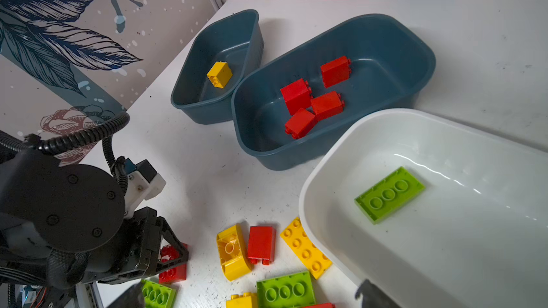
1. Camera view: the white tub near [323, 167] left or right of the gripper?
Right.
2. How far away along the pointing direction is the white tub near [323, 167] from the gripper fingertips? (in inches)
5.9 in.
